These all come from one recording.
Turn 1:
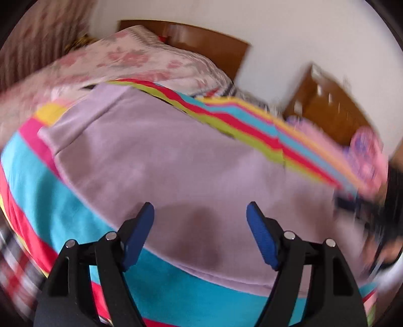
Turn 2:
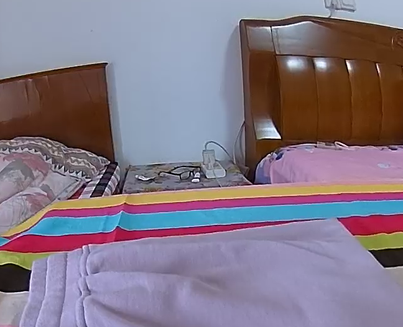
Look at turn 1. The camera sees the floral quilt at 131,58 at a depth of 92.5 centimetres.
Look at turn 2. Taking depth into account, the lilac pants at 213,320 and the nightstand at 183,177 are 130.3 centimetres apart.
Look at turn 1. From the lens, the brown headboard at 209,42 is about 113.0 centimetres away.
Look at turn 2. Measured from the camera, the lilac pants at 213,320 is 25.8 centimetres away.
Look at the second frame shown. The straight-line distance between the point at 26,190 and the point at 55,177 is 15.7 centimetres.
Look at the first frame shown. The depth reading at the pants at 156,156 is 15.1 centimetres.
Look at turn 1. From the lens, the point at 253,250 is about 12.3 centimetres away.
